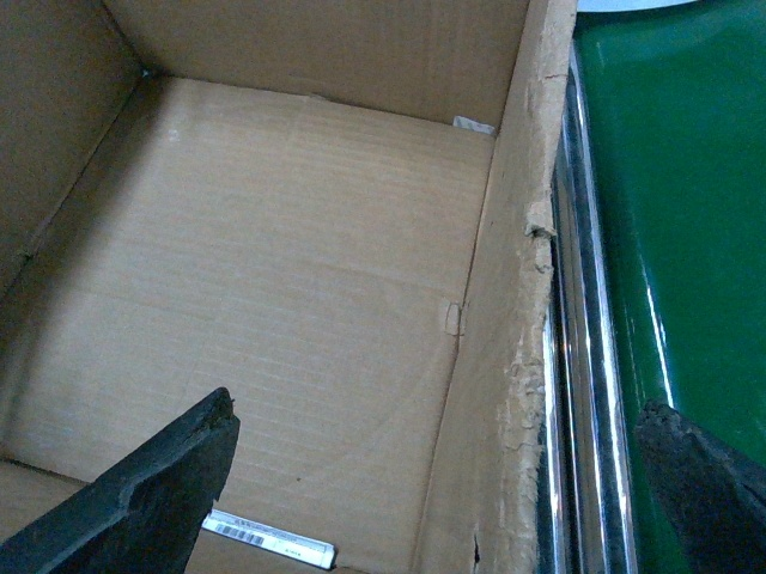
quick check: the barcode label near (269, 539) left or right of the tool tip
left
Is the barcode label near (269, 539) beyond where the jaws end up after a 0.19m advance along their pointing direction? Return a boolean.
false
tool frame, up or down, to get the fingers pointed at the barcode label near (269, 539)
down
